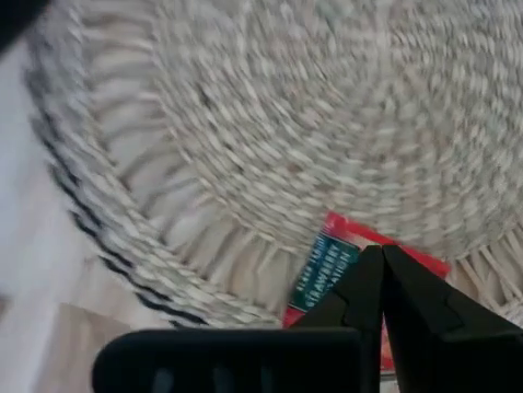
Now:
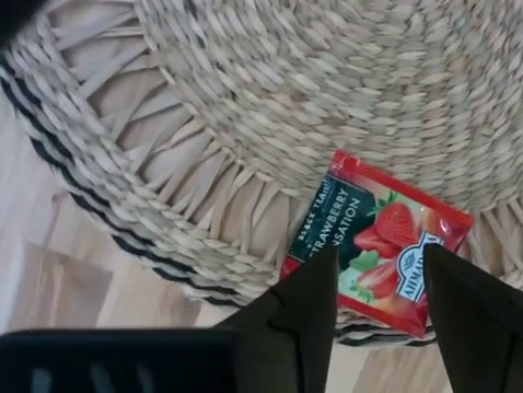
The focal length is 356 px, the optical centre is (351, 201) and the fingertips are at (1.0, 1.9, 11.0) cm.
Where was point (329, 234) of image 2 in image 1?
[323, 284]
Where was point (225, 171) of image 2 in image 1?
[233, 233]
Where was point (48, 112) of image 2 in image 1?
[86, 189]
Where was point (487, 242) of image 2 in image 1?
[464, 286]
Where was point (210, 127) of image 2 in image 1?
[221, 197]
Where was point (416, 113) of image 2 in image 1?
[394, 177]
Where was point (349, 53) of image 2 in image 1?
[336, 131]
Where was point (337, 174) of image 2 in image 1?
[329, 232]
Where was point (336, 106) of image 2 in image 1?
[326, 175]
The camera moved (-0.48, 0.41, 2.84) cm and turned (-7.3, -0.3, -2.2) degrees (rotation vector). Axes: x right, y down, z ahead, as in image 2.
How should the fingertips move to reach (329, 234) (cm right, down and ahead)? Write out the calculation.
Same point in image 1: (323, 284)
Lens distortion: small
Corrected for the turn = (323, 284) rotated by (7.3, 0.3, 2.2) degrees = (323, 236)
Shift in x = 323 - 329 = -6 px, too small to triangulate
Estimated depth ~ 16.7 cm
Right of the camera = (x - centre x) * depth / focal length = (329 - 351) * 16.7 / 356 = -1.0 cm
Down from the camera = (y - centre y) * depth / focal length = (234 - 201) * 16.7 / 356 = 1.5 cm
Offset = (right, down, depth) - fingertips = (-1.0, 1.5, 16.7) - (1.0, 1.9, 11.0) = (-2.0, -0.4, 5.7) cm
If I closed now, would that point be between the fingertips? no
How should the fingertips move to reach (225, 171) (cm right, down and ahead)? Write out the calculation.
Same point in image 1: (233, 233)
Lens distortion: small
Corrected for the turn = (233, 233) rotated by (7.3, 0.3, 2.2) degrees = (235, 183)
Shift in y = 183 - 171 = 12 px
Pixels from centre = 183 - 201 = -18 px
Depth = (focal length * move down - pixels from centre * move ahead) / shift = (356 * 0.41 - (-18) * 2.84) / 12 = (145.96 - (-51.12)) / 12 = 197.08 / 12 = 16.4 cm
Right of the camera = (x - centre x) * depth / focal length = (225 - 351) * 16.4 / 356 = -5.8 cm
Down from the camera = (y - centre y) * depth / focal length = (171 - 201) * 16.4 / 356 = -1.4 cm
Offset = (right, down, depth) - fingertips = (-5.8, -1.4, 16.4) - (1.0, 1.9, 11.0) = (-6.8, -3.3, 5.4) cm
If I closed now, would that point be between the fingertips? no
